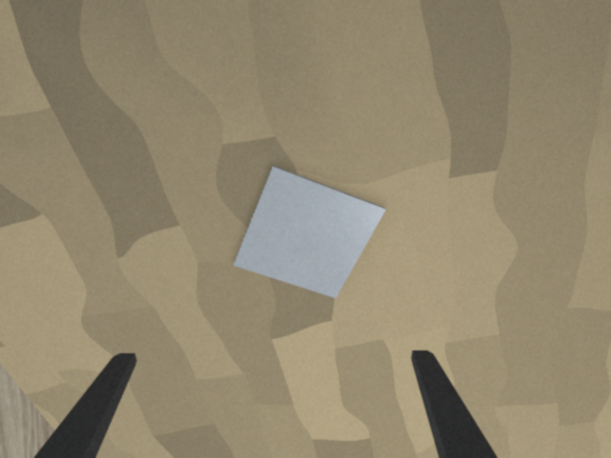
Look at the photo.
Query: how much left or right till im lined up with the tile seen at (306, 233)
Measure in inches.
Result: Right: 0.4 in
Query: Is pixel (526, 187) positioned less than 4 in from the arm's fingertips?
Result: No
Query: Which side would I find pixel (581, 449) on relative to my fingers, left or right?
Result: Right
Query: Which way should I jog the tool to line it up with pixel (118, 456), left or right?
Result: Left
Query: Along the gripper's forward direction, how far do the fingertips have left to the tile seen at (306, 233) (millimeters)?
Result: 84 mm
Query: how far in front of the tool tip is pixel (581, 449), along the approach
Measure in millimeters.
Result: 88 mm
